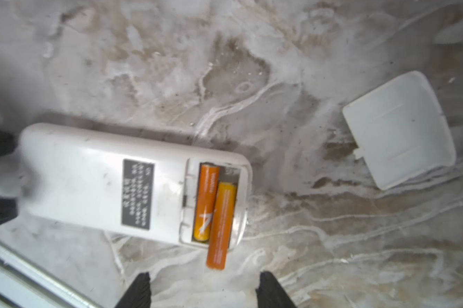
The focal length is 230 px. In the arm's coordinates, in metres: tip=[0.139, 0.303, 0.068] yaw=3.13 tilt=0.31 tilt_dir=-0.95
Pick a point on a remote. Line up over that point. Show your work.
Remote: at (107, 194)
Where the gripper would land: (212, 243)
Gap right in the image ≈ -0.058 m
Gap up in the image ≈ 0.020 m
Image right, in the arm's axes = (cos(yaw), sin(yaw)) = (cos(3.13), sin(3.13)) = (-1.000, 0.012)
Image up, in the arm's axes = (-sin(yaw), cos(yaw)) = (-0.012, -1.000)
Move = gap right · image right + gap up · image up = -0.058 · (-1.000, 0.012) + 0.020 · (-0.012, -1.000) = (0.058, -0.021) m
New position = tip + move = (0.139, 0.303) + (0.058, -0.021) = (0.197, 0.282) m
Length of the move = √(0.058² + (-0.021)²) = 0.062 m
Already lined up (within 0.02 m)? 0.062 ≥ 0.02, so no
